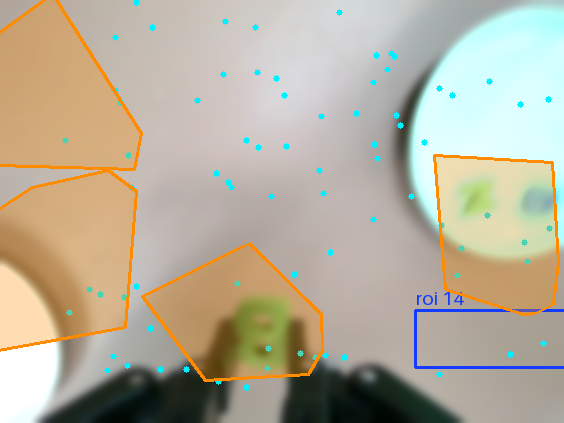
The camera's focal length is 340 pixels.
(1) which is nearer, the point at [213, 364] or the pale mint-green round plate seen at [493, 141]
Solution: From the camera's viewpoint, the closer of the point at [213, 364] and the pale mint-green round plate seen at [493, 141] is the point at [213, 364].
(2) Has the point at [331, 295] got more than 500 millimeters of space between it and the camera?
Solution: no
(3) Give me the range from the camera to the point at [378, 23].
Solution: The distance between the lens and the point at [378, 23] is 278 millimeters.
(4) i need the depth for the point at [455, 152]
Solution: From where the picture was taken, the point at [455, 152] is about 298 millimeters away.
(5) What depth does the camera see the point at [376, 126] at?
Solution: The z-distance from the camera to the point at [376, 126] is 294 millimeters.
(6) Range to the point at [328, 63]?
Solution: Measured from the camera, the point at [328, 63] is 281 millimeters away.
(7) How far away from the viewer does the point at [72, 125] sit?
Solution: The scene depth at the point at [72, 125] is 279 millimeters.
